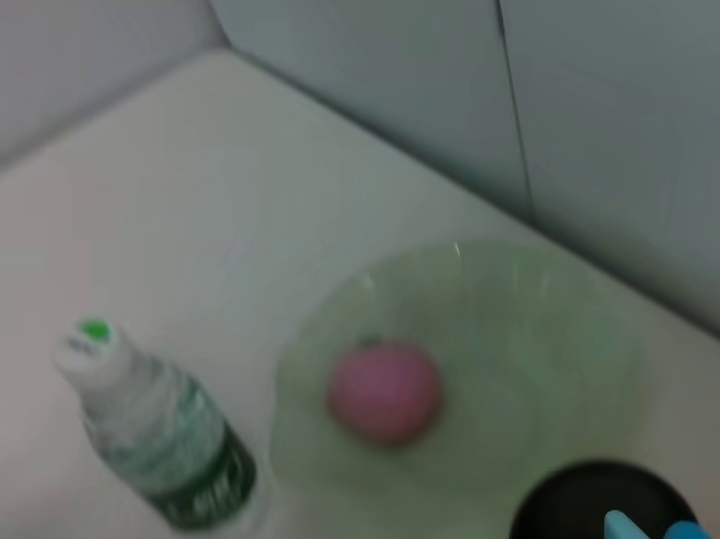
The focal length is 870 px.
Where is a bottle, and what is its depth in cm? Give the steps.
Pixel: (155, 427)
Edges: (117, 475), (203, 389)
Size in the image = sqrt((203 - 117)^2 + (475 - 389)^2) = 122 px
Actual size ≈ 5.8 cm
Distance = focal length * actual size / size in the image = 870 * 5.8 / 122 = 41.4 cm
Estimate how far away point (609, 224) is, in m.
0.585
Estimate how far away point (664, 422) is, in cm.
51.7
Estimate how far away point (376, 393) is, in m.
0.499
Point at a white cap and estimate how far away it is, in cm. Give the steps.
Pixel: (94, 357)
Edges: (72, 331), (118, 382)
Size in the image = sqrt((118 - 72)^2 + (382 - 331)^2) = 69 px
Actual size ≈ 3.1 cm
Distance = focal length * actual size / size in the image = 870 * 3.1 / 69 = 39.1 cm
